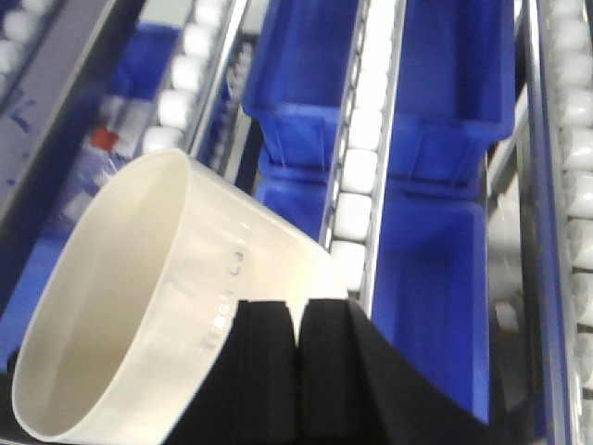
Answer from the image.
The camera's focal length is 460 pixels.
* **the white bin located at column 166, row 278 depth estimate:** 16.7 centimetres.
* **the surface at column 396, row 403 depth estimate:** 7.5 centimetres.
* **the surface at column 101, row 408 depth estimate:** 15.9 centimetres.
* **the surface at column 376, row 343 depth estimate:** 9.3 centimetres.
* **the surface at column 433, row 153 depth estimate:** 64.4 centimetres.
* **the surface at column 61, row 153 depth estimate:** 30.9 centimetres.
